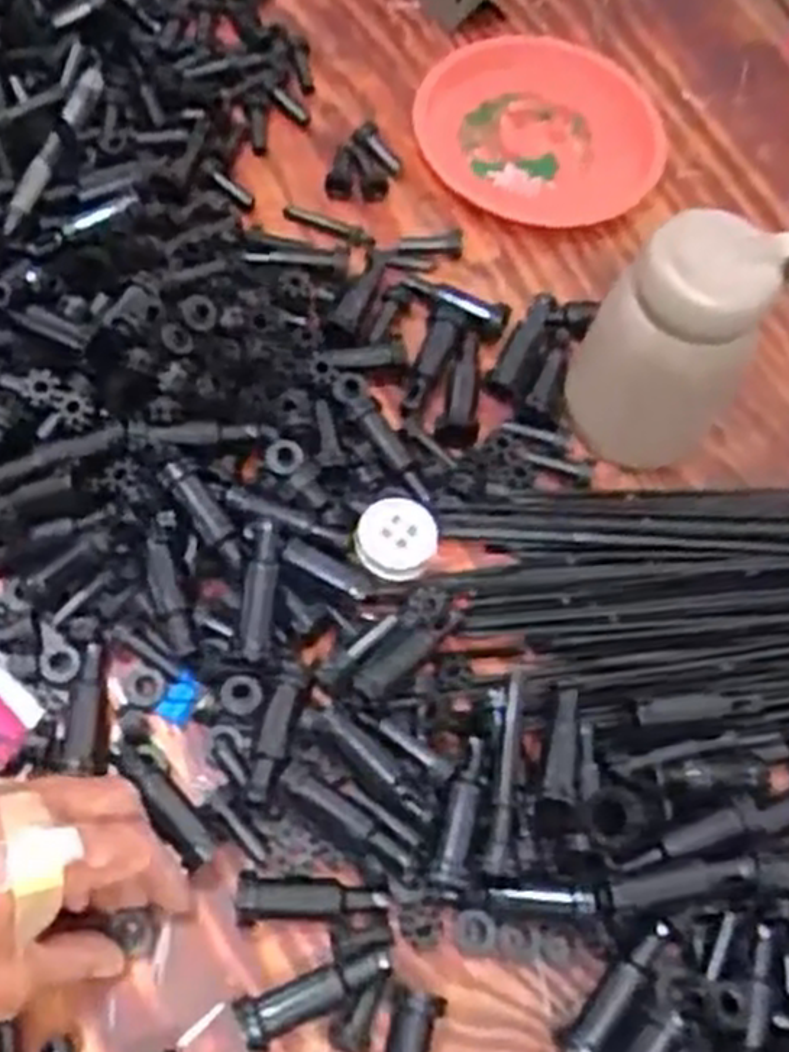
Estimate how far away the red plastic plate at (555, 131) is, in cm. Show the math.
Opposite edges: (413, 131), (664, 131)
Actual size: about 16.4 cm
Size in the image = 664 - 413 = 251 px
Focal length: about 1150 px
Distance from the camera = focal length * actual size / size in the image = 1150 * 16.4 / 251 = 75.1 cm
